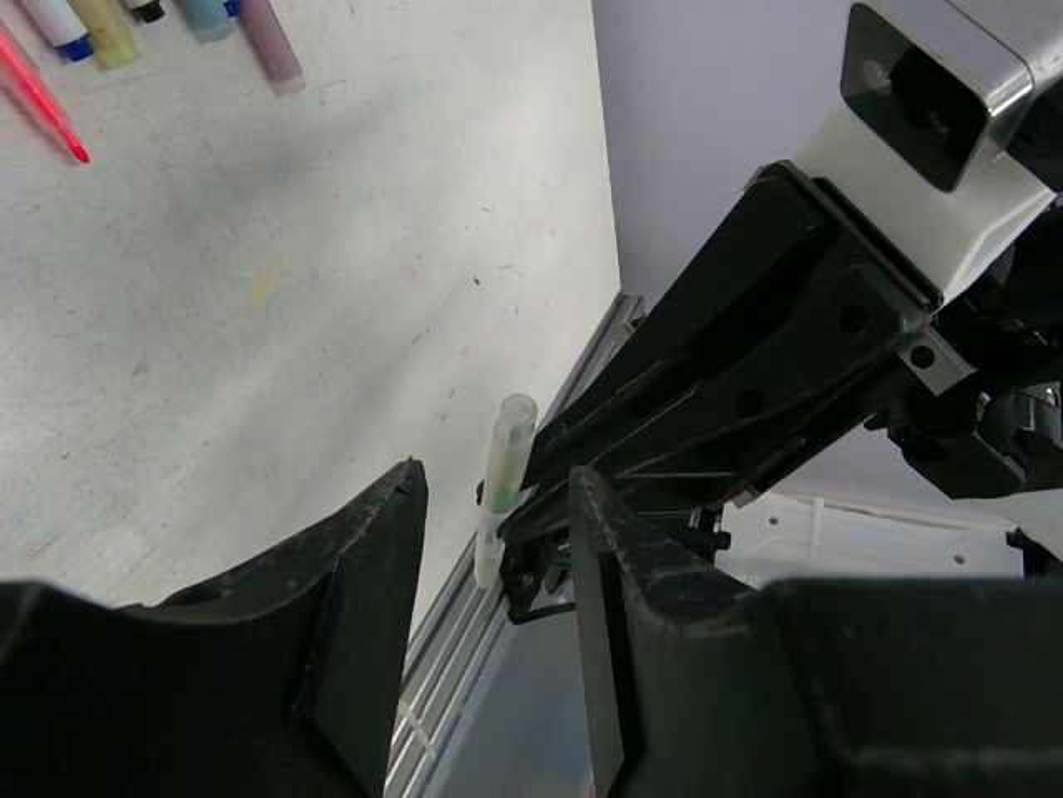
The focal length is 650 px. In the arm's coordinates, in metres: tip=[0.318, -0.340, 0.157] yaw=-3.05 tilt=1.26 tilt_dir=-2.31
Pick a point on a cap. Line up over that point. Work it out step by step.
Cap: at (78, 49)
Going straight down, the gripper lands at: (96, 425)
Error right in the image ~ 0.001 m
Error up in the image ~ 0.109 m
Image right, in the arm's axes = (cos(yaw), sin(yaw)) = (cos(-3.05), sin(-3.05)) = (-0.996, -0.091)
Image up, in the arm's axes = (-sin(yaw), cos(yaw)) = (0.091, -0.996)
Move = error right * image right + error up * image up = 0.001 * (-0.996, -0.091) + 0.109 * (0.091, -0.996) = (0.009, -0.109) m
Goal = tip + move = (0.318, -0.340) + (0.009, -0.109) = (0.327, -0.449) m
Length of the move = sqrt(0.009**2 + (-0.109)**2) = 0.109 m
Lined up before moving (within 0.02 m)? 0.109 >= 0.02, so no
